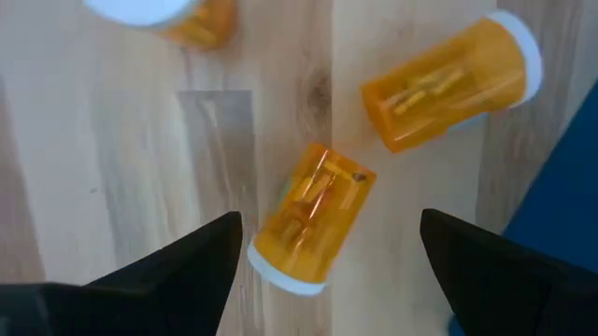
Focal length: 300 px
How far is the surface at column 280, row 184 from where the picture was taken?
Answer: 7.0 inches from the camera.
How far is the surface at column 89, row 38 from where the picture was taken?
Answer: 6.2 inches from the camera.
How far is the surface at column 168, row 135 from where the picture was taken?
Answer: 6.7 inches from the camera.
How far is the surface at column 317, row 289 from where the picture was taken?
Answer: 5.7 inches from the camera.
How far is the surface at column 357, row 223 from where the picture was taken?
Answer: 7.2 inches from the camera.
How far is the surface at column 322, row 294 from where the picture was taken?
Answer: 7.7 inches from the camera.
